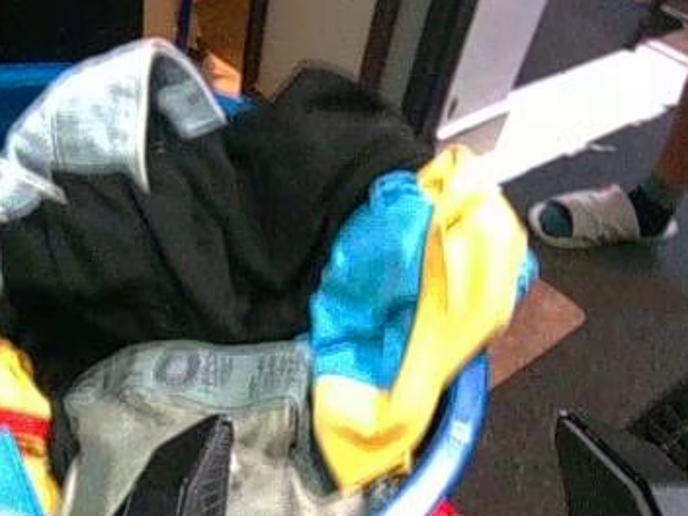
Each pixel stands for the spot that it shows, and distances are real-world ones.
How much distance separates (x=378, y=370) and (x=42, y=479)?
14.1 cm

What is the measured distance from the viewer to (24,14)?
1.413ft

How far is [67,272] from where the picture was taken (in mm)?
318

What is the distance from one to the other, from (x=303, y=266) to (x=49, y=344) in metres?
0.12

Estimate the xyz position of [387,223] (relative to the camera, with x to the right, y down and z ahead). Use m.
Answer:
(0.019, -0.014, 0.350)

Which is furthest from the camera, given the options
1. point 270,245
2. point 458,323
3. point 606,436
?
point 270,245

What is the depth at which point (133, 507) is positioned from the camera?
8.5 cm

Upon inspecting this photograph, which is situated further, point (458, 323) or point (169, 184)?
point (169, 184)

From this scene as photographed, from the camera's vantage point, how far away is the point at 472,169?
1.194 feet

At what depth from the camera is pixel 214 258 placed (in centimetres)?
34.9

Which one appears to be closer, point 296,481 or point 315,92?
point 296,481

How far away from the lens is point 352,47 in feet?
3.83

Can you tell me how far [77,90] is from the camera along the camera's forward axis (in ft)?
1.19

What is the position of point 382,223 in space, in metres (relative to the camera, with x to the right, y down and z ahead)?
(0.016, -0.014, 0.351)

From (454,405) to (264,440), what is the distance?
0.07 metres

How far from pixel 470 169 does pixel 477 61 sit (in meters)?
0.95

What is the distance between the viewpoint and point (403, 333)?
333 mm

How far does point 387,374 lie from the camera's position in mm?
326

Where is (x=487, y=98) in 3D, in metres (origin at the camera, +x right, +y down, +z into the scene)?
(0.235, -0.260, 1.349)

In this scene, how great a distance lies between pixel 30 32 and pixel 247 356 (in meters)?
0.24

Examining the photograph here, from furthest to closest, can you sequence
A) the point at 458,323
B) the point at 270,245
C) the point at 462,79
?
the point at 462,79 → the point at 270,245 → the point at 458,323

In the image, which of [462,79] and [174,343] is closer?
[174,343]

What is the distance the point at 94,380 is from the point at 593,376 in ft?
2.84
